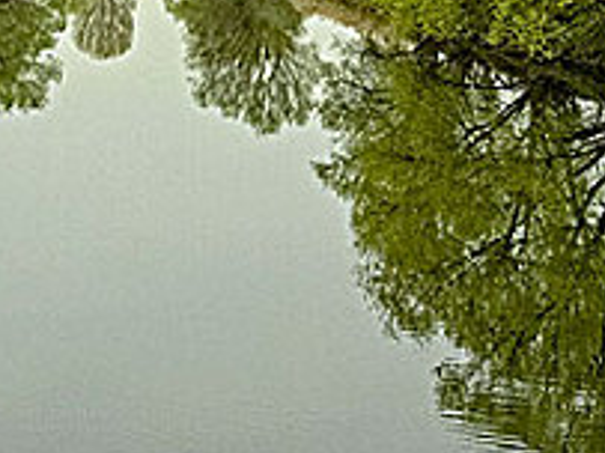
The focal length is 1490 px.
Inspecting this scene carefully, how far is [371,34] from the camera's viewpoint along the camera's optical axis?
41.0 m

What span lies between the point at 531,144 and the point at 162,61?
15.9 meters

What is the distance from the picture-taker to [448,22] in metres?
32.6

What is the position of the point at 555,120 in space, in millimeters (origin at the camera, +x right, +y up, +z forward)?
(4193, 1753, 24525)

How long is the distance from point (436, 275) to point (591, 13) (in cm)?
1630

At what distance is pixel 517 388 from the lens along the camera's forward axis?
433 inches

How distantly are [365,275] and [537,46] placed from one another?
1601 centimetres

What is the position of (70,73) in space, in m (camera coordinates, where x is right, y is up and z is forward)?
(-5.13, 3.39, 32.76)

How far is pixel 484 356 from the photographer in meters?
11.8

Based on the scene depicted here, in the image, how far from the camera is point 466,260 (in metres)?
14.9

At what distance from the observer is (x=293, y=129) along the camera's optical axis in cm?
2450

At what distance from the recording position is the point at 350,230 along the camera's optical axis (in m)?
16.6

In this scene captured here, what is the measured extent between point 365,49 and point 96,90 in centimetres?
948

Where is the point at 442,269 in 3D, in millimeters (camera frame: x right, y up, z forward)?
(1371, -416, 14603)

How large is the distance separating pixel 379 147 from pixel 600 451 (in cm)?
1260

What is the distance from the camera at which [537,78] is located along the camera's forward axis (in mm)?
30240

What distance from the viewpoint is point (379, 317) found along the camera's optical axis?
1303 centimetres
